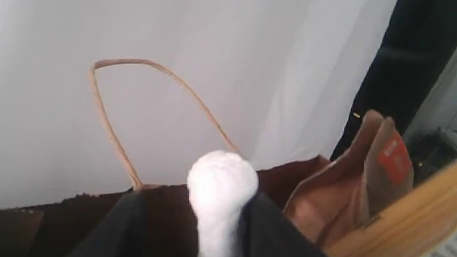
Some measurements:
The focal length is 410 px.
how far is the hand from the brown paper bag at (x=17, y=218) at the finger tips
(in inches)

2.6 inches

